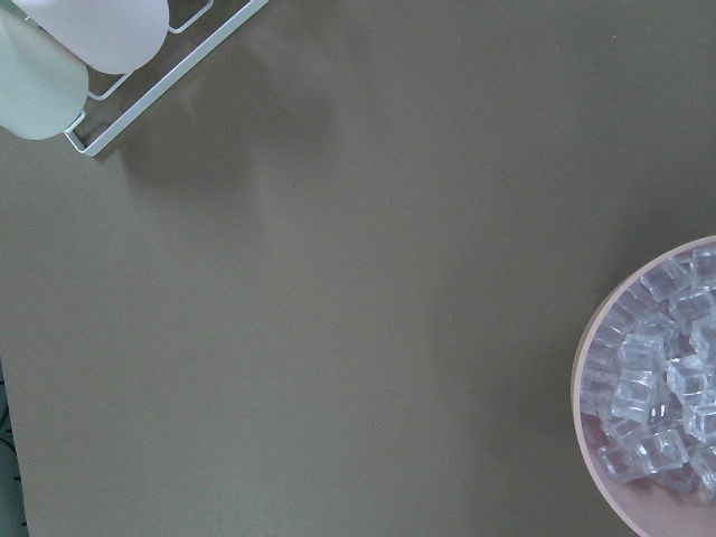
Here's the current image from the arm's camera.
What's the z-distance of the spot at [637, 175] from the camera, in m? Judging by eye, the spot at [637, 175] is 0.395 m from the camera.
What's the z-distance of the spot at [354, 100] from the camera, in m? Judging by eye, the spot at [354, 100] is 0.427 m from the camera.
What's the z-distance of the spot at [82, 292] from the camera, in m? Judging by eye, the spot at [82, 292] is 0.461 m from the camera.
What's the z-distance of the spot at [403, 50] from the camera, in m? Judging by eye, the spot at [403, 50] is 0.422 m from the camera.
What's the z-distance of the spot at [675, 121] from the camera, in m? Judging by eye, the spot at [675, 121] is 0.391 m from the camera.
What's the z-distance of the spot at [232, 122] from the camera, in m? Judging by eye, the spot at [232, 122] is 0.442 m from the camera.
